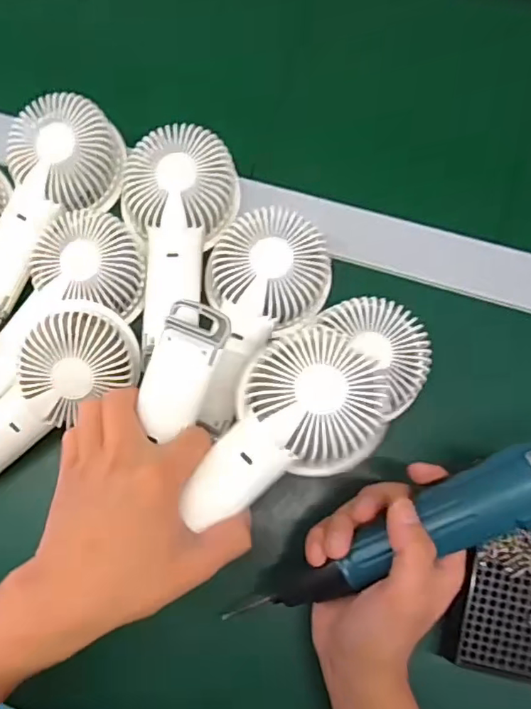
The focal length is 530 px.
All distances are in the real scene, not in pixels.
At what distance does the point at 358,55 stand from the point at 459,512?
38.3cm

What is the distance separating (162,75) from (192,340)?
13.30 inches

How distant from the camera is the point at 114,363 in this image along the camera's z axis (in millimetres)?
358

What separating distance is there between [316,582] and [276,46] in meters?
0.448

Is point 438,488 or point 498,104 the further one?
point 498,104

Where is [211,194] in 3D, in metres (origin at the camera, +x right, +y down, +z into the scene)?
(-0.043, -0.109, 0.404)

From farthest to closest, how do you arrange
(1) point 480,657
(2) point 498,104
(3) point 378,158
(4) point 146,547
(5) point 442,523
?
(3) point 378,158
(2) point 498,104
(1) point 480,657
(5) point 442,523
(4) point 146,547

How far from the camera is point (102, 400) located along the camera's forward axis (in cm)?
31.7

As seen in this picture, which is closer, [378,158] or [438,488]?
[438,488]

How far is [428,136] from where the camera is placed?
50.6 centimetres

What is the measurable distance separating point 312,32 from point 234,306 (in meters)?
0.270

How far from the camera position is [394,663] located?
0.304 m

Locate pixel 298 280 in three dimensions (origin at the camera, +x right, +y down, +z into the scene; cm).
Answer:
(1.8, -4.6, 39.1)

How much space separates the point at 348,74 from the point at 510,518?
0.387 m

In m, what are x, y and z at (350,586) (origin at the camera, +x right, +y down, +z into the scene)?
(0.050, 0.143, 0.323)

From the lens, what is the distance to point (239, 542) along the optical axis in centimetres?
29.4

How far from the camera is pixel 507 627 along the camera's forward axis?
1.200ft

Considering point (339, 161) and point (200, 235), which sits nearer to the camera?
point (200, 235)

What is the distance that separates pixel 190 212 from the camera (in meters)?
0.397

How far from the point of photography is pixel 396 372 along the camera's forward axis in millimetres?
377

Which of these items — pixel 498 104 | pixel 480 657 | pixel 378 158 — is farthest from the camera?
pixel 378 158

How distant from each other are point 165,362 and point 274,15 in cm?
35.2

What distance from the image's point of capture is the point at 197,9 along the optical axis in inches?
20.47
